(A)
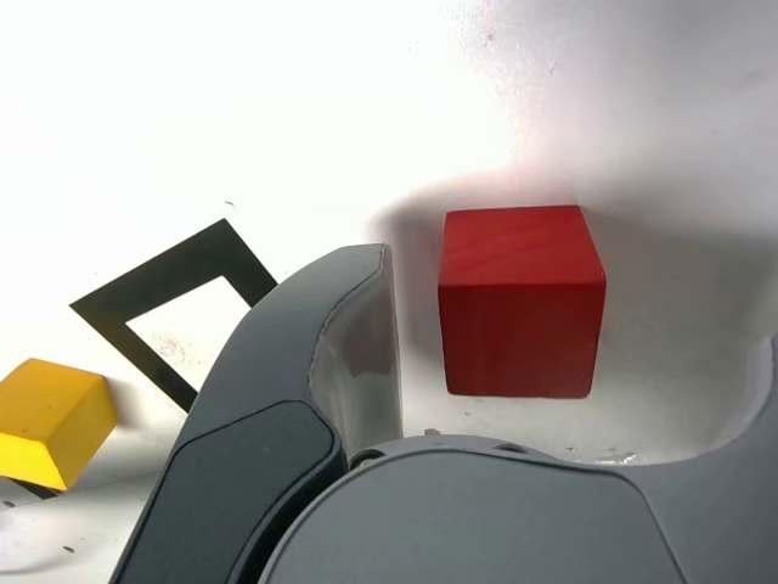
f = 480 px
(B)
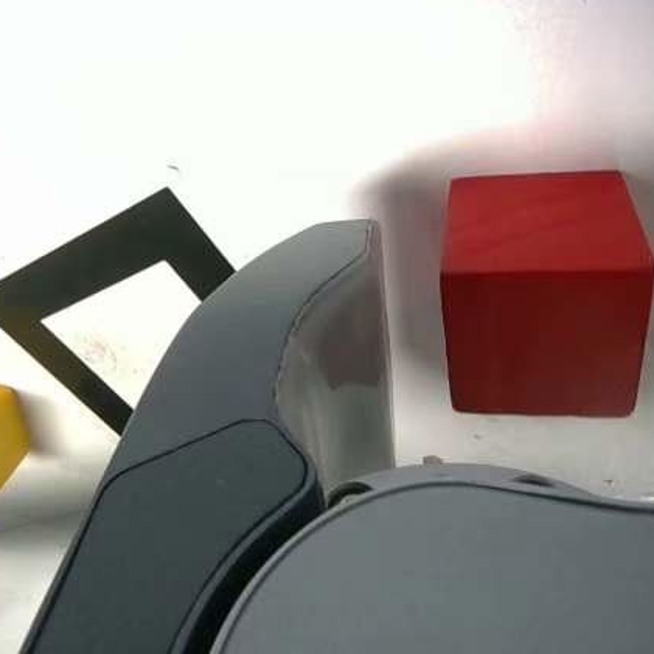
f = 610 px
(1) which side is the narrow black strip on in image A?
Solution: left
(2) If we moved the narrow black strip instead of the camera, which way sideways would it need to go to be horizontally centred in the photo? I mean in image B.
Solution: right
